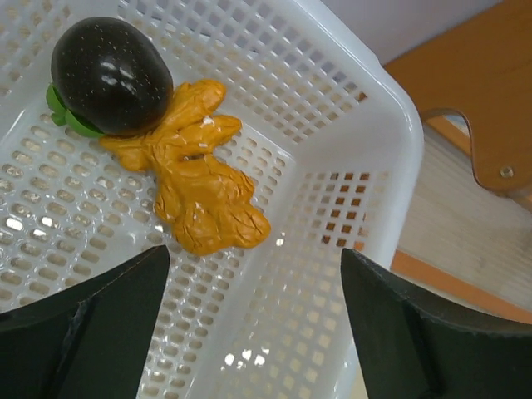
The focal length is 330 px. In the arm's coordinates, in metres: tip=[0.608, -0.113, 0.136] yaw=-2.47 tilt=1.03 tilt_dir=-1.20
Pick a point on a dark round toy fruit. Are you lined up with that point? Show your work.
Dark round toy fruit: pixel (111, 78)
Where the gripper would land if lowered straight down: (200, 249)
Gap right in the image ≈ -0.063 m
Gap up in the image ≈ 0.091 m
Image right, in the arm's axes = (cos(yaw), sin(yaw)) = (cos(-2.47), sin(-2.47)) = (-0.783, -0.622)
Image up, in the arm's axes = (-sin(yaw), cos(yaw)) = (0.622, -0.783)
Move = gap right × image right + gap up × image up = -0.063 × (-0.783, -0.622) + 0.091 × (0.622, -0.783) = (0.106, -0.032) m
New position = tip + move = (0.608, -0.113) + (0.106, -0.032) = (0.714, -0.145) m
Length of the move = √(0.106² + (-0.032)²) = 0.111 m
Lined up (within 0.02 m)? 0.111 ≥ 0.02, so no
